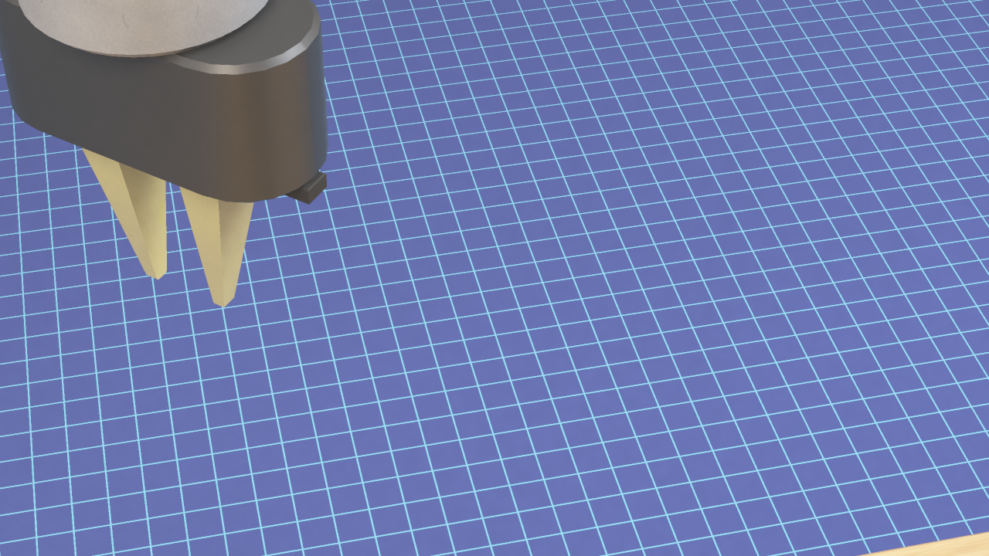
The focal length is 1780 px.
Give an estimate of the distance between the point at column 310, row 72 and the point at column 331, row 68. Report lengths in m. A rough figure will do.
1.6 meters
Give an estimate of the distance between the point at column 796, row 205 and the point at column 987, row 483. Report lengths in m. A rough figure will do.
0.4 meters
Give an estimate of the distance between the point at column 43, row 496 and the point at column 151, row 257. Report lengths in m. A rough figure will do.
1.1 meters
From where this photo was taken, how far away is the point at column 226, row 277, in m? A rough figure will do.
0.6 meters
